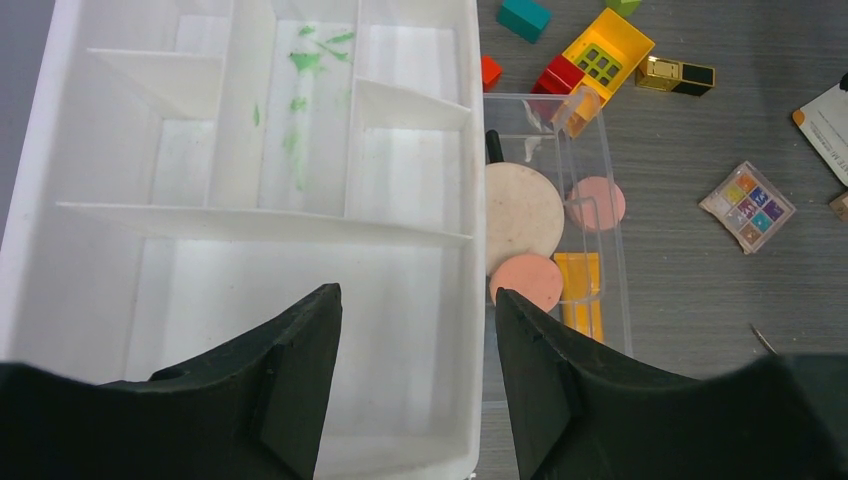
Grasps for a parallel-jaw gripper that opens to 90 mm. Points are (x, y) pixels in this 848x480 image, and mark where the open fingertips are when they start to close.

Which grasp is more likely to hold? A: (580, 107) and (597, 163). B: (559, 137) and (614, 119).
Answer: B

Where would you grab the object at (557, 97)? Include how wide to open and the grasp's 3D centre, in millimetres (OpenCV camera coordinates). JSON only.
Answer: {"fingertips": [[528, 80], [606, 116]], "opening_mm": 83, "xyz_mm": [140, -141, 420]}

